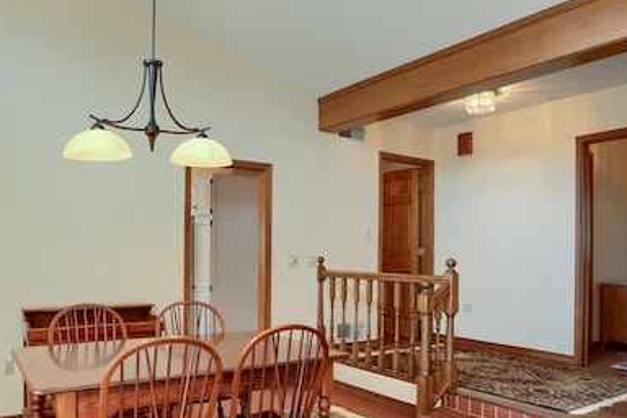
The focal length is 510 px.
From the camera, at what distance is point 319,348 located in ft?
7.85

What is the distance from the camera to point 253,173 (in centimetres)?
514

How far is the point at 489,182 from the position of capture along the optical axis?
19.9 feet

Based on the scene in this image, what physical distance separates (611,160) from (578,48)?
3.44 metres

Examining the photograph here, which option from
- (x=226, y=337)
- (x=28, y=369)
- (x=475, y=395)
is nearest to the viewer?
(x=28, y=369)

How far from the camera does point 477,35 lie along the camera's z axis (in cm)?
377

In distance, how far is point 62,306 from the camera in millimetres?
3604

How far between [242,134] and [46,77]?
5.77 feet

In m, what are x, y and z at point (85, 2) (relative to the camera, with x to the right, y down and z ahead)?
(-1.83, -1.64, 4.08)

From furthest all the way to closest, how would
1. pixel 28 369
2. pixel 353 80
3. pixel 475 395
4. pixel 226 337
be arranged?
1. pixel 353 80
2. pixel 475 395
3. pixel 226 337
4. pixel 28 369

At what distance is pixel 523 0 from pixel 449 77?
71 centimetres

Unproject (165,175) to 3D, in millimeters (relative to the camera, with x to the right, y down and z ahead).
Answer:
(-1280, -283, 4331)

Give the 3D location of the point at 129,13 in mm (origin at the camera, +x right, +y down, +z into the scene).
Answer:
(-1547, -1619, 4296)

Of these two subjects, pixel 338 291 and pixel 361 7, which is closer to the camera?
pixel 361 7

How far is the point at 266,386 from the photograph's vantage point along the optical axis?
94.2 inches

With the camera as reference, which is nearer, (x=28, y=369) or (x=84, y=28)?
(x=28, y=369)

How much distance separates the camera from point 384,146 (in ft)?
20.0

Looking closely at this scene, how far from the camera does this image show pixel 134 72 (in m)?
4.25

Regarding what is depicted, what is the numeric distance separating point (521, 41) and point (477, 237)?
2.95m

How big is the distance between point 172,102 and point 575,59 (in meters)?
2.97

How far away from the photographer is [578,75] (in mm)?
4862

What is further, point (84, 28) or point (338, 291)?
point (338, 291)

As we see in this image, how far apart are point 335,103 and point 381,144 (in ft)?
3.45
